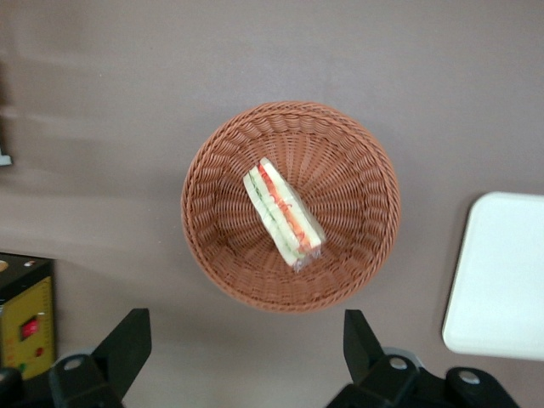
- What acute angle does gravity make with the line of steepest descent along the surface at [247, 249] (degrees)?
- 85°
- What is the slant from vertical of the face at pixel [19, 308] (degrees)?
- 2°
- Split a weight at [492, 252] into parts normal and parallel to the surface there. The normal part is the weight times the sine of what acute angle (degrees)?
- 90°
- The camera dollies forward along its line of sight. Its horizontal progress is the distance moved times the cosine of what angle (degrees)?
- 77°
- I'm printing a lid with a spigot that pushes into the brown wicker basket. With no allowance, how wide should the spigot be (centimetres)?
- 27.4 cm
